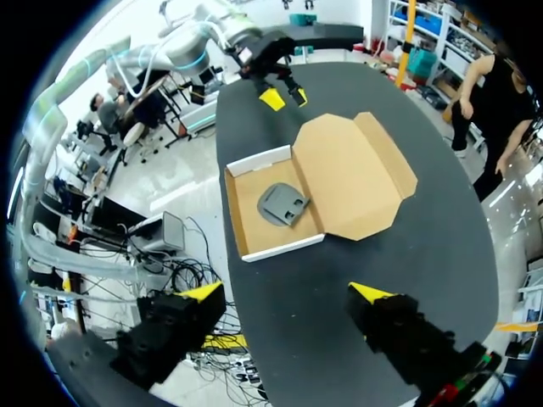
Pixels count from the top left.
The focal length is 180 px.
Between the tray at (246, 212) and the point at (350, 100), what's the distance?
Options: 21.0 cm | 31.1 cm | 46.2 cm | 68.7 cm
46.2 cm
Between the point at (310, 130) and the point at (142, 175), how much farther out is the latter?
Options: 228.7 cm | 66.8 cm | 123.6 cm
123.6 cm
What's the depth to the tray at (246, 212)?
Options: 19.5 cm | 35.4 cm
35.4 cm
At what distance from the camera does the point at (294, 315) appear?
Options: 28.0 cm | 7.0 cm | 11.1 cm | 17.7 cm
28.0 cm
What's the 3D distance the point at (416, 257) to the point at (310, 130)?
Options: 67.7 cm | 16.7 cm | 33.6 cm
33.6 cm
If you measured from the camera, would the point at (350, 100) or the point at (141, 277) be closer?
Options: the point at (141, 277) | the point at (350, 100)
the point at (350, 100)
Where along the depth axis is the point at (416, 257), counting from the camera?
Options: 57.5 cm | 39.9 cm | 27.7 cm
27.7 cm
